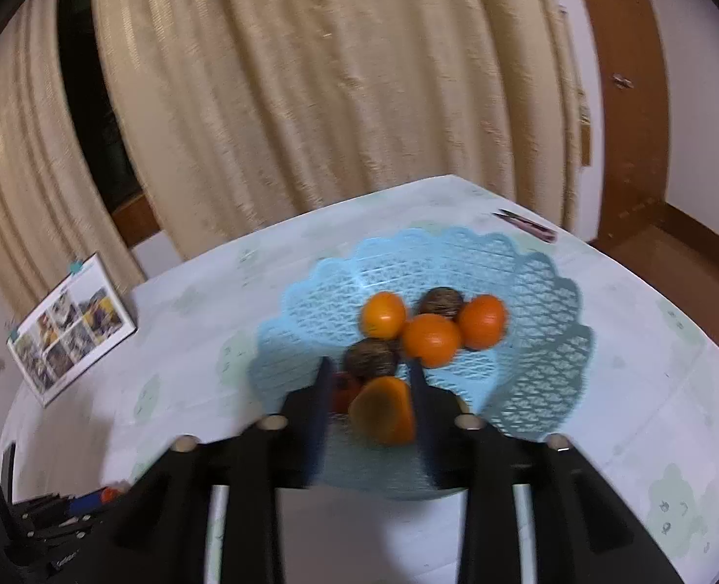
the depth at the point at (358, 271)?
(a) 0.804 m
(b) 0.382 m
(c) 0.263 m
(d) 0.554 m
c
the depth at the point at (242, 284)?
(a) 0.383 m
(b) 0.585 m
a
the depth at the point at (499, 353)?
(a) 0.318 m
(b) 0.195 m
b
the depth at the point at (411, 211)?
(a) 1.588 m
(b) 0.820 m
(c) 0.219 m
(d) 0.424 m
d
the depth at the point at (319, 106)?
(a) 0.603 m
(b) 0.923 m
a
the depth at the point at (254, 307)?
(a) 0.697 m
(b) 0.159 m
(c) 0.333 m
c
